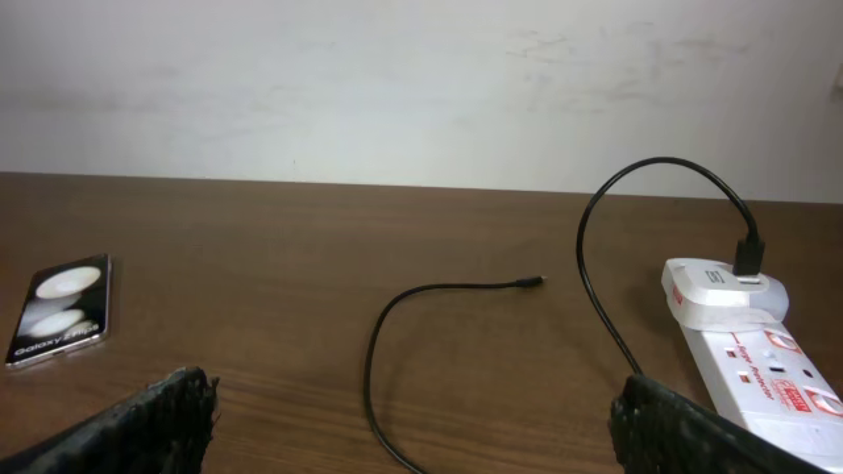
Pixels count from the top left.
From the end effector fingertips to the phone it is 17 inches.
